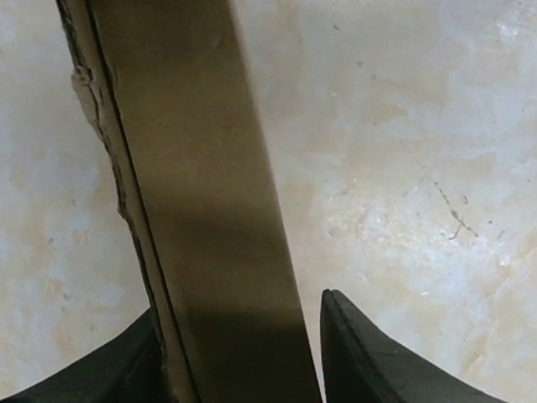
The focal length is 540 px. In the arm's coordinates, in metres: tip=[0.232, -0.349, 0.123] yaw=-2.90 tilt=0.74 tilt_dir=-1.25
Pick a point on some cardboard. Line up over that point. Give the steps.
Cardboard: at (146, 10)
Where the gripper would land: (253, 304)
Error right in the picture ≈ -0.018 m
Error up in the picture ≈ 0.067 m
Picture right, in the arm's axes = (cos(yaw), sin(yaw)) = (cos(-2.90), sin(-2.90)) = (-0.971, -0.239)
Picture up, in the arm's axes = (-sin(yaw), cos(yaw)) = (0.239, -0.971)
Move = error right * picture right + error up * picture up = -0.018 * (-0.971, -0.239) + 0.067 * (0.239, -0.971) = (0.033, -0.061) m
Goal = tip + move = (0.232, -0.349) + (0.033, -0.061) = (0.265, -0.410) m
Length of the move = sqrt(0.033^2 + (-0.061)^2) = 0.069 m
Lined up before the move (within 0.02 m)? 0.069 >= 0.02, so no
